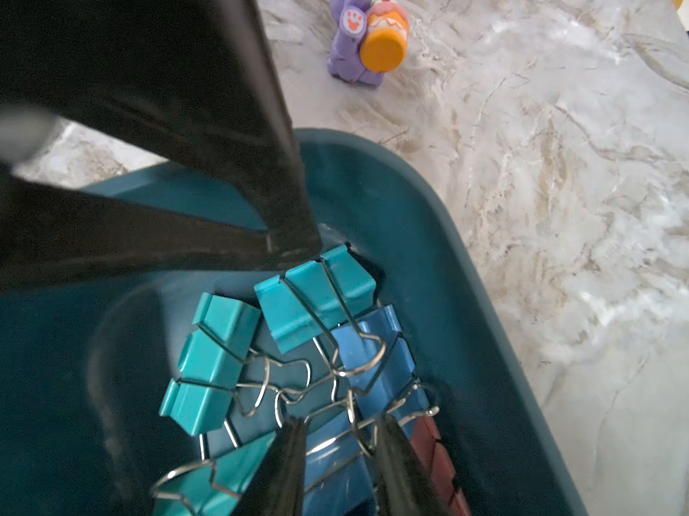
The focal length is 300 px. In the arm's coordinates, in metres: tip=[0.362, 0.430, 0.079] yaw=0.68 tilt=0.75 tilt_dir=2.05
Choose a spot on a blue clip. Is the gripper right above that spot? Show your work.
Blue clip: pixel (337, 479)
Going straight down, the gripper lands at: (323, 402)
Gap right in the picture ≈ 0.004 m
Gap up in the picture ≈ -0.027 m
Picture right, in the arm's axes = (cos(yaw), sin(yaw)) = (cos(0.68), sin(0.68)) = (0.778, 0.629)
Picture up, in the arm's axes = (-sin(yaw), cos(yaw)) = (-0.629, 0.778)
Move = gap right × picture right + gap up × picture up = 0.004 × (0.778, 0.629) + (-0.027) × (-0.629, 0.778) = (0.020, -0.018) m
New position = tip + move = (0.362, 0.430) + (0.020, -0.018) = (0.382, 0.412) m
Length of the move = √(0.020² + (-0.018)²) = 0.027 m
Lined up (within 0.02 m)? 0.027 ≥ 0.02, so no
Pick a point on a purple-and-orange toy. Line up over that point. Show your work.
Purple-and-orange toy: pixel (364, 41)
Going straight down, the gripper lands at: (323, 402)
Gap right in the picture ≈ 0.012 m
Gap up in the picture ≈ 0.170 m
Picture right, in the arm's axes = (cos(yaw), sin(yaw)) = (cos(0.68), sin(0.68)) = (0.778, 0.629)
Picture up, in the arm's axes = (-sin(yaw), cos(yaw)) = (-0.629, 0.778)
Move = gap right × picture right + gap up × picture up = 0.012 × (0.778, 0.629) + 0.170 × (-0.629, 0.778) = (-0.098, 0.140) m
New position = tip + move = (0.362, 0.430) + (-0.098, 0.140) = (0.264, 0.570) m
Length of the move = √((-0.098)² + 0.140²) = 0.171 m
Lined up before moving (within 0.02 m)? 0.171 ≥ 0.02, so no
